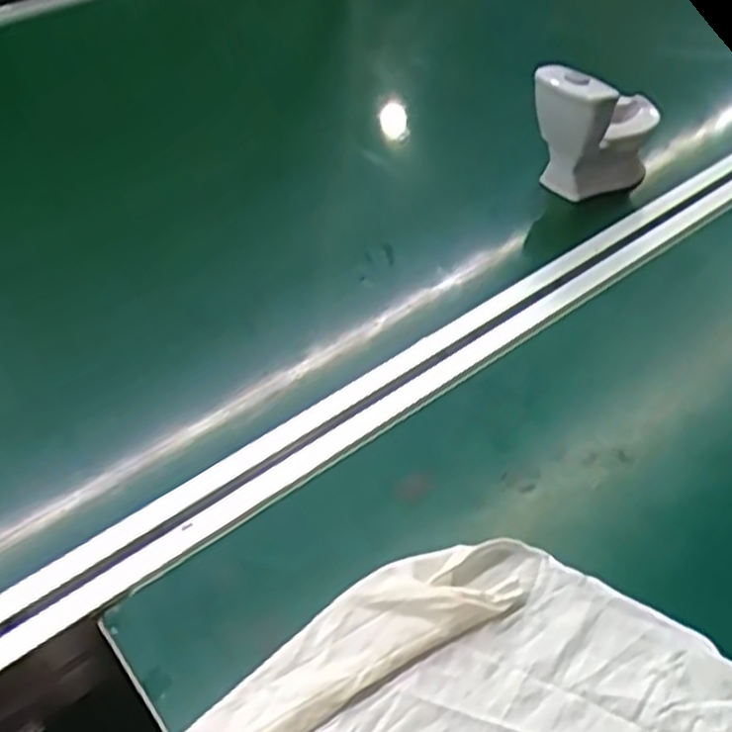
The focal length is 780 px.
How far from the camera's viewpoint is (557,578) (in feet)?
1.27

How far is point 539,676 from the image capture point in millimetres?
353

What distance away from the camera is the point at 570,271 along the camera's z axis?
0.57 m

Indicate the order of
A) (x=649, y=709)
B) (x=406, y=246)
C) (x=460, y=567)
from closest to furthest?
1. (x=649, y=709)
2. (x=460, y=567)
3. (x=406, y=246)

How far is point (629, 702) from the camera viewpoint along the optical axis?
34.2 cm

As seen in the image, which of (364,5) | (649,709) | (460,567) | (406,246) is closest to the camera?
(649,709)

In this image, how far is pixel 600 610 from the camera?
372 millimetres

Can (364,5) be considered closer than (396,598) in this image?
No

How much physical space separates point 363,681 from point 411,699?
0.02 meters

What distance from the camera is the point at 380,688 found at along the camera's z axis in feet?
1.15

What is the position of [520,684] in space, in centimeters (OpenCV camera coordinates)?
(6.9, 14.2, 35.1)

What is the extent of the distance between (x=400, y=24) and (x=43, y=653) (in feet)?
4.57

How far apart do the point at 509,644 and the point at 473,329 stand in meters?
0.22

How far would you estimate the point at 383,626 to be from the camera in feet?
1.19

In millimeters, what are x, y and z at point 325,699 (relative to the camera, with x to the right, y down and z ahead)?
(-18, 147, 346)

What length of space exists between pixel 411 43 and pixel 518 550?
1375 millimetres

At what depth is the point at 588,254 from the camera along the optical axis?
1.895 feet

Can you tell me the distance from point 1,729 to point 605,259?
0.47 metres

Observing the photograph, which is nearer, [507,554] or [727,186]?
[507,554]

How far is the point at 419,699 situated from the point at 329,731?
4.2cm

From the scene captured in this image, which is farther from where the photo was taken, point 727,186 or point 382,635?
point 727,186

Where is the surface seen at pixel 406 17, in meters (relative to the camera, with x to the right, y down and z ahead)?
(0.076, -0.662, 1.489)

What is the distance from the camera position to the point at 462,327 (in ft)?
1.71
